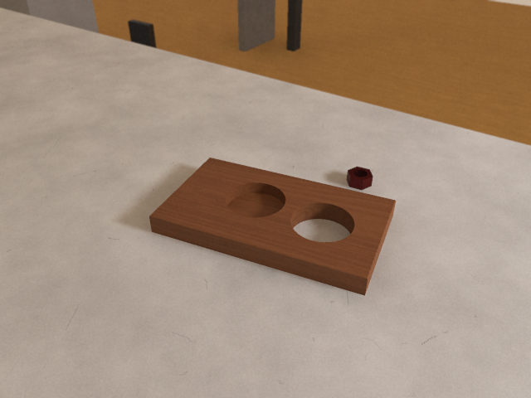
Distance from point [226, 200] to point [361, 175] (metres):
0.103
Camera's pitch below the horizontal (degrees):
35
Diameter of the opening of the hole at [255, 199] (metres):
0.038
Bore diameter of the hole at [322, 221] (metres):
0.038
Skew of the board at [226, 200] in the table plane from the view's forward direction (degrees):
67
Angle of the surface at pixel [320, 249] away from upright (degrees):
90
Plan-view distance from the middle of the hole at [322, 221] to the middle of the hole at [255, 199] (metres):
0.046
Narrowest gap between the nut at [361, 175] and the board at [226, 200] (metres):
0.021
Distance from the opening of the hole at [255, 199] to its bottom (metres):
0.008
